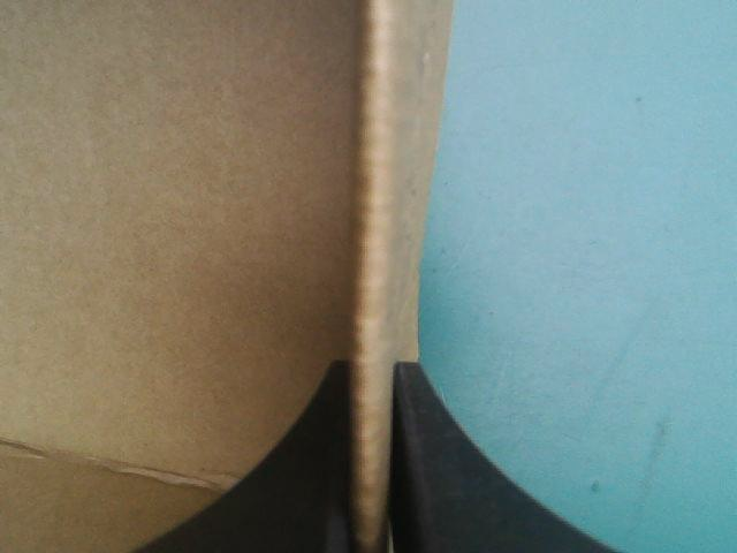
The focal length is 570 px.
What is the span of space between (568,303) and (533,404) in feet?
0.158

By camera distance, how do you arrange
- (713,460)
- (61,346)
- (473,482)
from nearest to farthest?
(473,482) → (61,346) → (713,460)

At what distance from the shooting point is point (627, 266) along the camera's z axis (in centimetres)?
25.6

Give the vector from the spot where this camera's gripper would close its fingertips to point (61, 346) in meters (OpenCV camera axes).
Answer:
(-0.099, -0.001, 0.061)

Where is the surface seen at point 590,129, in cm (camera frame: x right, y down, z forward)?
(10.0, -5.4, 25.7)

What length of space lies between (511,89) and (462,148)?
3.4cm

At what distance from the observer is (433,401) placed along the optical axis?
9.8 cm

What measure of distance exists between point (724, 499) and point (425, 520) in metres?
0.254

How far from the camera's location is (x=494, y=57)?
26.0 centimetres

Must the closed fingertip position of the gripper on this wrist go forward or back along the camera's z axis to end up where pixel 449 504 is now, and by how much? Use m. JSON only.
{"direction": "back", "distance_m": 0.053}

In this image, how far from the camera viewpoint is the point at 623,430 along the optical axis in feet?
0.838

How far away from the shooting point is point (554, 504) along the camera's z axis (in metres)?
0.257

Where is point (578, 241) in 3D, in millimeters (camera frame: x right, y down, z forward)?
(95, -4, 257)

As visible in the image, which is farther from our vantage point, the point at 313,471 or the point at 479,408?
the point at 479,408

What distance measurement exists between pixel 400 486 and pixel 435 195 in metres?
0.185

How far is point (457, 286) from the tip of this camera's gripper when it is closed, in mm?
144

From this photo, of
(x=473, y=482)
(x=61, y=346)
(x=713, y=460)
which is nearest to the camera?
(x=473, y=482)

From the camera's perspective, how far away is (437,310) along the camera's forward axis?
10.22 inches

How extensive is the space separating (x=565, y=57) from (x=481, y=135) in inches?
2.01

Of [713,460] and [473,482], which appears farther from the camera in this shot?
[713,460]

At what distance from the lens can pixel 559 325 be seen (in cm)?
25.7

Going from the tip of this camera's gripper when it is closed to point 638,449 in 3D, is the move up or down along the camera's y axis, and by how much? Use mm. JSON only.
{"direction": "down", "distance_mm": 57}

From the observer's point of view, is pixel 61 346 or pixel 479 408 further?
pixel 479 408

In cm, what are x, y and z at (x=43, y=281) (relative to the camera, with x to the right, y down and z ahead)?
(-10.1, 1.0, 17.9)

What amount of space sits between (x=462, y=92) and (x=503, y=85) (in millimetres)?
19

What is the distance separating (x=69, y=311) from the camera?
18.0 cm

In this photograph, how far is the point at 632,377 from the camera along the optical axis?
255 mm
